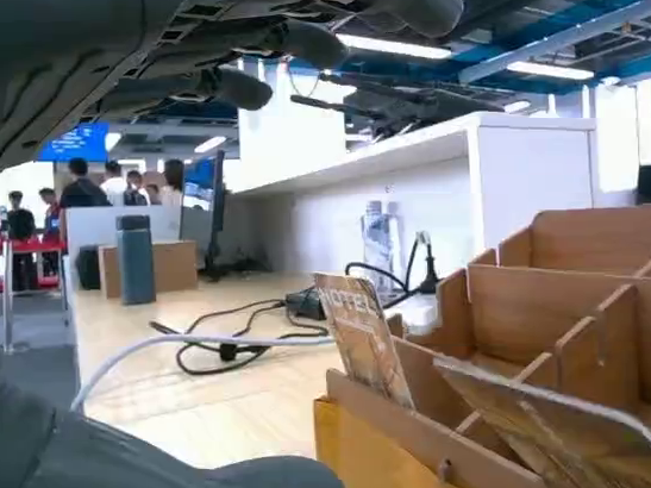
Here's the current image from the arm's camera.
- the point at (462, 440)/the point at (351, 417) farther from lens: the point at (351, 417)
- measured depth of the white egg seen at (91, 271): not in view
